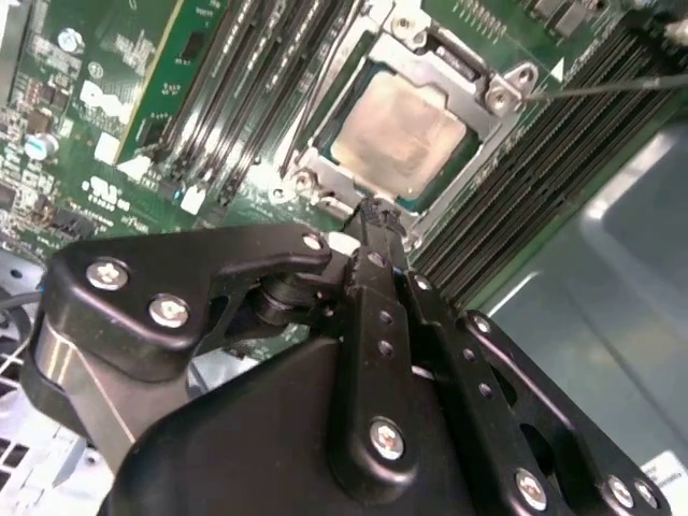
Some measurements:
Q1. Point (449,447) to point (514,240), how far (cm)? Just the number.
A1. 14.4

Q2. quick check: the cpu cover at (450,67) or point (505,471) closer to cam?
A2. point (505,471)

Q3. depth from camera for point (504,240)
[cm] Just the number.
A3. 20.0

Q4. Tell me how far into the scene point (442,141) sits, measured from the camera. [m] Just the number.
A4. 0.169

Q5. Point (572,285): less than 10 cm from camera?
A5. No.

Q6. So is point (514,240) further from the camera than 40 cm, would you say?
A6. No.

